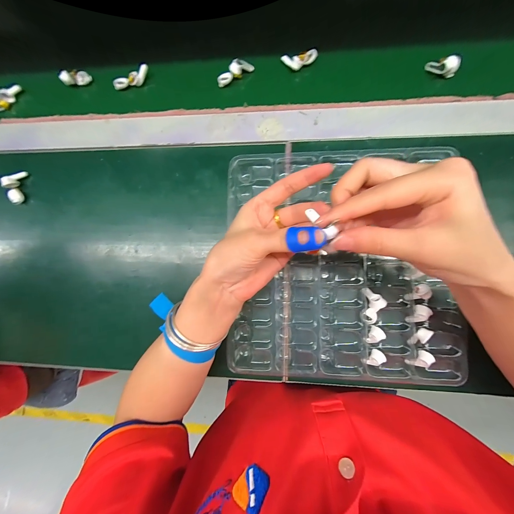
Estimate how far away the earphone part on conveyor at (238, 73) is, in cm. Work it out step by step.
Opposite edges: (217, 85), (253, 66)
Actual size ≈ 5.4 cm
Size in pixels = √((253 − 217)² + (85 − 66)²) = 41 px
Focal length ≈ 220 px
Depth = focal length × actual size ÷ size in pixels = 220 × 5.4 ÷ 41 = 29.0 cm
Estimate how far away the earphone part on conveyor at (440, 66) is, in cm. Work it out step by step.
Opposite edges: (424, 70), (461, 58)
Actual size ≈ 4.8 cm
Size in pixels = √((461 − 424)² + (70 − 58)²) = 39 px
Depth = focal length × actual size ÷ size in pixels = 220 × 4.8 ÷ 39 = 27.1 cm
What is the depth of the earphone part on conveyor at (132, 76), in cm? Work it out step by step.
Opposite edges: (114, 88), (148, 69)
Actual size ≈ 5.5 cm
Size in pixels = √((148 − 114)² + (88 − 69)²) = 39 px
Depth = focal length × actual size ÷ size in pixels = 220 × 5.5 ÷ 39 = 31.0 cm
